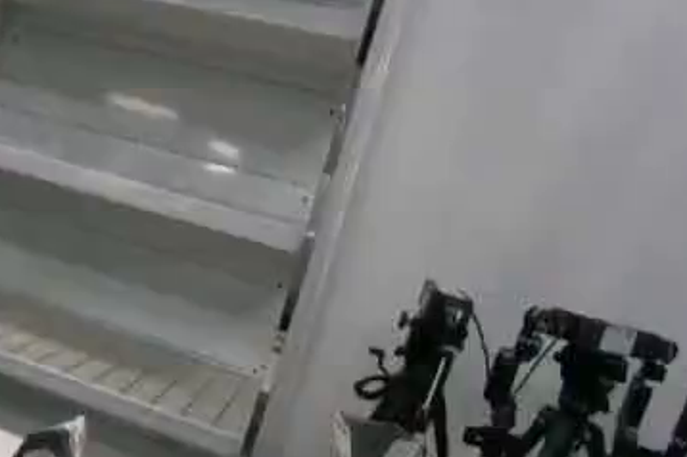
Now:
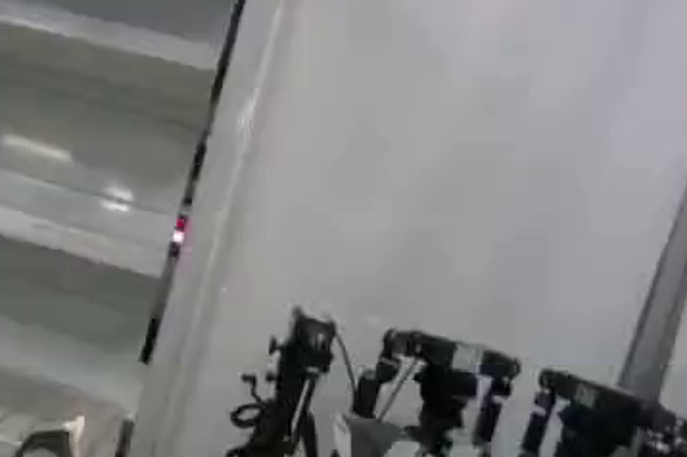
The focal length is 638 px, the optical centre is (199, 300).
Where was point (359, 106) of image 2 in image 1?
[501, 65]
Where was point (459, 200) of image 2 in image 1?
[611, 166]
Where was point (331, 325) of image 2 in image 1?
[467, 302]
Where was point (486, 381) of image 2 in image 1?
[637, 363]
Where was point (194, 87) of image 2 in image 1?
[329, 55]
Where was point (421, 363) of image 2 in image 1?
[562, 343]
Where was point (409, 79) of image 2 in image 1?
[559, 34]
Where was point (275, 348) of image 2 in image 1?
[405, 323]
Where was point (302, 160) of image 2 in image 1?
[435, 125]
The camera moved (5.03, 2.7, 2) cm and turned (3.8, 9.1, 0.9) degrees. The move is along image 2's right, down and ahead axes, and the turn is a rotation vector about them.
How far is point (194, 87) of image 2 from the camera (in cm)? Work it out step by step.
Match in image 1: (329, 55)
Lens distortion: small
Without the rotation = (329, 55) rotated by (-3.8, -9.1, -0.9) degrees = (221, 105)
Parallax in x = 221 - 194 = 27 px
Pixels from centre = 221 - 199 = 22 px
Depth = (focal length * move right - pixels from centre * move ahead) / parallax = (638 * 5.03 - 22 * 2) / 27 = (3209.14 - 44) / 27 = 3165.14 / 27 = 117.2 cm
